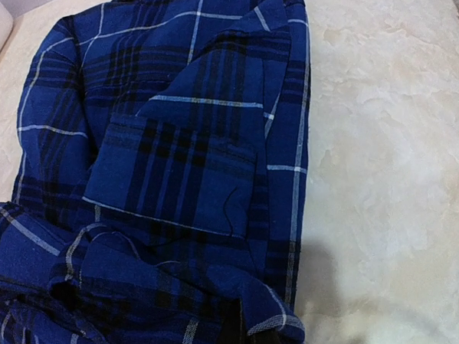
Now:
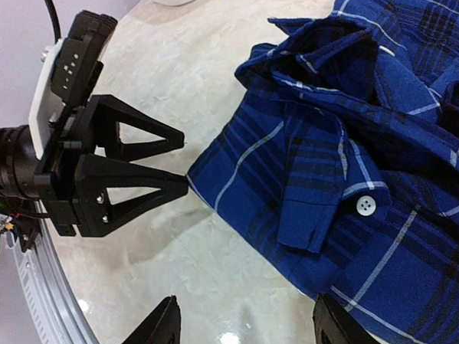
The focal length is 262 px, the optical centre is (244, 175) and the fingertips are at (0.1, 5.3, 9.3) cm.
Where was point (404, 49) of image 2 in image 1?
[83, 134]
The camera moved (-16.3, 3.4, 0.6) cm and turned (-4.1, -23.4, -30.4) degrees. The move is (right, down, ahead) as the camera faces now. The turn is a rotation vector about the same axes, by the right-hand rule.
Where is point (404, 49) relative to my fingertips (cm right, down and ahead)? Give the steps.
In image 1: (83, 134)
Lens distortion: too large to triangulate
Depth by eye ≈ 19.3 cm
Right of the camera ≈ 14.9 cm
Down from the camera ≈ -11.7 cm
Offset = (right, down, depth) - fingertips = (14.9, -11.7, 19.3) - (0.1, 5.3, 9.3) = (14.8, -17.0, 10.0) cm
Is that point where the fingertips would close? no
